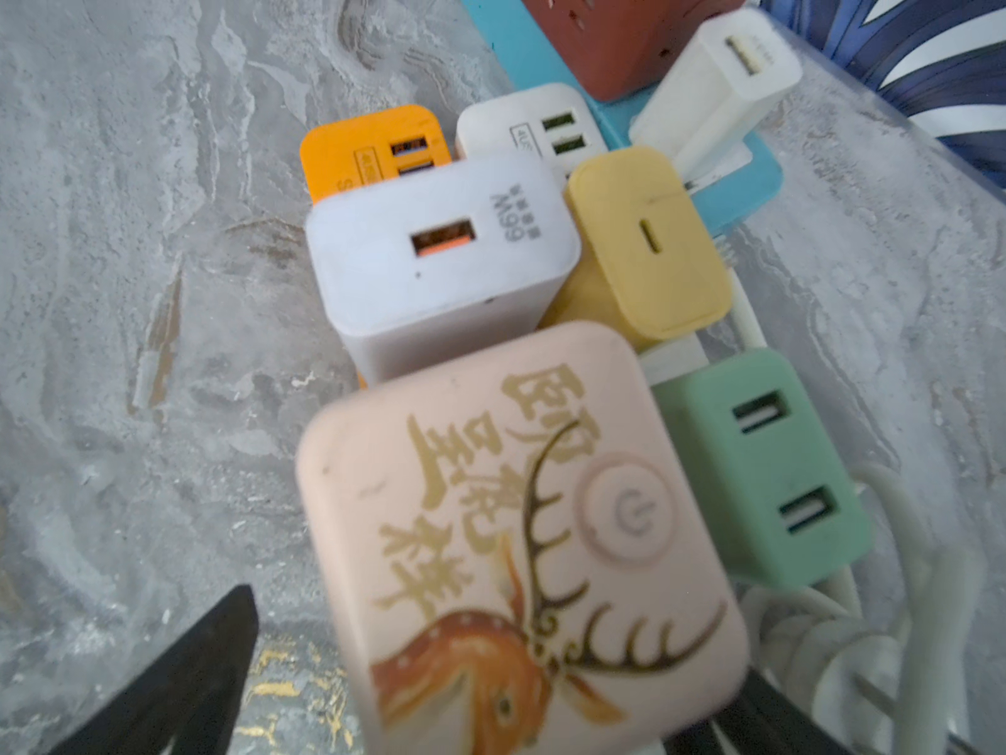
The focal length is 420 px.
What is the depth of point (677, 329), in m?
0.088
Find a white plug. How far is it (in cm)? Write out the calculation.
Pixel: (735, 72)
Edge pixels: (678, 58), (751, 130)
Size in pixels = √((751 - 678)² + (130 - 58)²) = 103 px
Physical size ≈ 2.9 cm
Distance = focal length · physical size / size in pixels = 420 · 2.9 / 103 = 11.8 cm
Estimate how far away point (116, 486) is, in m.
0.142
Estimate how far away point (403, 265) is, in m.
0.075
